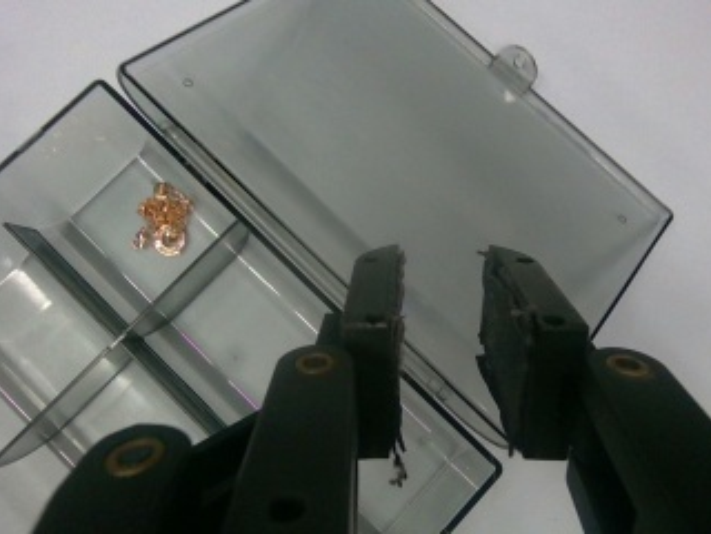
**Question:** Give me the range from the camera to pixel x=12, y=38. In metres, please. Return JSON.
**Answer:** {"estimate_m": 0.222}

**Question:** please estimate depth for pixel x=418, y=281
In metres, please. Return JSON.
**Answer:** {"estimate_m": 0.198}

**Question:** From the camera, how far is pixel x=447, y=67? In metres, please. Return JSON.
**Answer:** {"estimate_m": 0.210}

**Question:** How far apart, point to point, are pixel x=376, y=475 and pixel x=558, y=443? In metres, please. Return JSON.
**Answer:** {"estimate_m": 0.125}

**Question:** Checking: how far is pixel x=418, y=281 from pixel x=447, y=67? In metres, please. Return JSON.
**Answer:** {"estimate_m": 0.096}

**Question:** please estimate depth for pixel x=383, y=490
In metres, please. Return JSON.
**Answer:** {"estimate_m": 0.186}

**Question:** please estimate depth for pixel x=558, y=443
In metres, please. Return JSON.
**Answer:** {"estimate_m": 0.075}

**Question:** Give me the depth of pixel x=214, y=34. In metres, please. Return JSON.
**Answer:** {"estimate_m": 0.217}

